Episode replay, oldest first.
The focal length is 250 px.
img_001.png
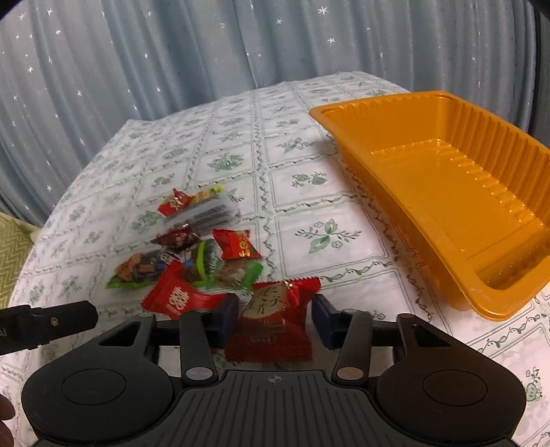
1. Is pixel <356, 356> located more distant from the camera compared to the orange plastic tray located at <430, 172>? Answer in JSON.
{"value": false}
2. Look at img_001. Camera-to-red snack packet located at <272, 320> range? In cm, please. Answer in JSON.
{"value_cm": 12.1}
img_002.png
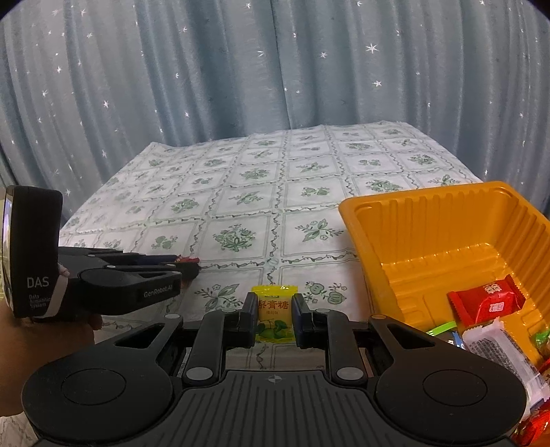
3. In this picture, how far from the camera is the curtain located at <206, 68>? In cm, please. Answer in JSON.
{"value_cm": 62.6}
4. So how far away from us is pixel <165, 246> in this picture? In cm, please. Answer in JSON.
{"value_cm": 32.2}
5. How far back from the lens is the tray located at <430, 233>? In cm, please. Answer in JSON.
{"value_cm": 22.2}
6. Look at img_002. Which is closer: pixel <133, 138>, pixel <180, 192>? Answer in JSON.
{"value": "pixel <180, 192>"}
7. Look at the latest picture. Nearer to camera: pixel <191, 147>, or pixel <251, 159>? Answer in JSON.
{"value": "pixel <251, 159>"}
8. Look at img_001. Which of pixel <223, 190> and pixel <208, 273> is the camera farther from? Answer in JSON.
{"value": "pixel <223, 190>"}
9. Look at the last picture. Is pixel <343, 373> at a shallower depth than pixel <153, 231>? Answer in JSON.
{"value": true}
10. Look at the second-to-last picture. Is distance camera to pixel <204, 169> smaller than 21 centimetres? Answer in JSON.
{"value": false}
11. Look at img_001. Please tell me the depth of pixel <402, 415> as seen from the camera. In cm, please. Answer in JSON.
{"value_cm": 4.0}
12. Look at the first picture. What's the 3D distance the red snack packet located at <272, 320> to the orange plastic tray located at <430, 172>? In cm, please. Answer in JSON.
{"value_cm": 24.6}
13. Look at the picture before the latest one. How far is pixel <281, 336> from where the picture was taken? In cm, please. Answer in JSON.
{"value_cm": 11.9}
